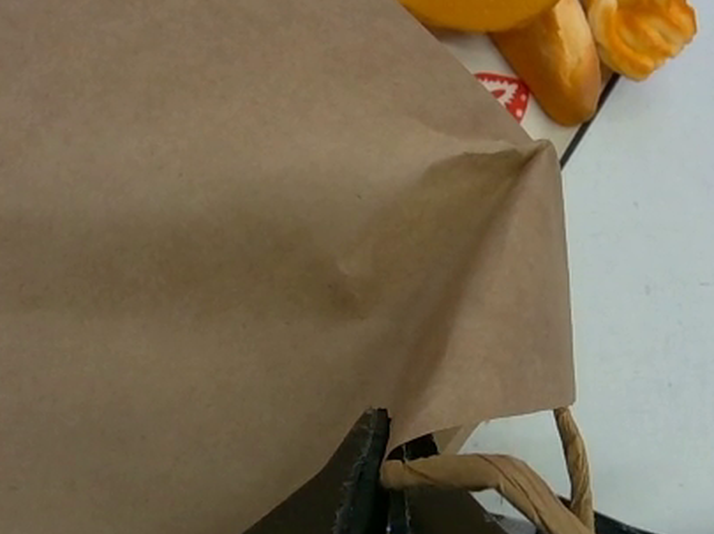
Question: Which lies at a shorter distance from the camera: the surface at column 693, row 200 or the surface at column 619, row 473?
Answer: surface at column 619, row 473

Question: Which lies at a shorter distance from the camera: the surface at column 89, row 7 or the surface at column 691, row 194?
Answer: surface at column 89, row 7

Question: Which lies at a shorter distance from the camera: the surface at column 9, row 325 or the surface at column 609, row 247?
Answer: surface at column 9, row 325

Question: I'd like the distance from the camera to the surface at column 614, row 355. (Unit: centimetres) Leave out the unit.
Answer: 43.3

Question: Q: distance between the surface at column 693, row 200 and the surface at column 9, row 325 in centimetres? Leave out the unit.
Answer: 46.7

